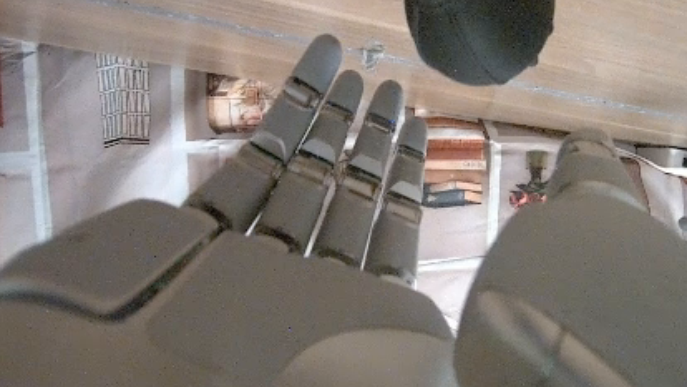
**Could you check if the spot at pixel (646,78) is closer to the camera than 0.1 m?**
No.

**Could you check if the spot at pixel (67,118) is closer to the camera than 0.2 m?**
No.

**Could you check if the spot at pixel (628,92) is closer to the camera than 0.5 m?**
Yes.

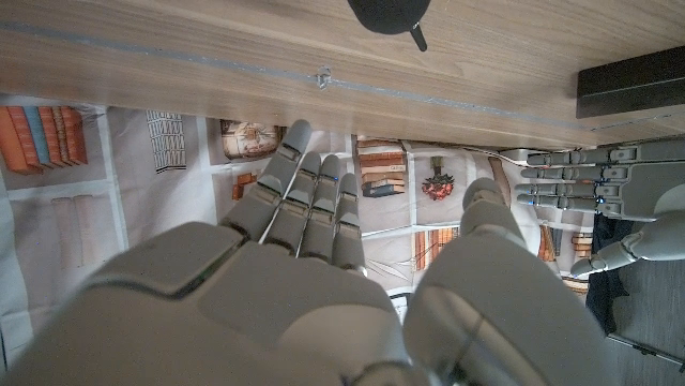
**Could you check if the spot at pixel (496,168) is closer to the camera than 0.44 m?**
No.

**Could you check if the spot at pixel (294,44) is closer to the camera than 0.53 m?**
Yes.

**Could you check if the spot at pixel (384,56) is closer to the camera than 0.5 m?**
Yes.

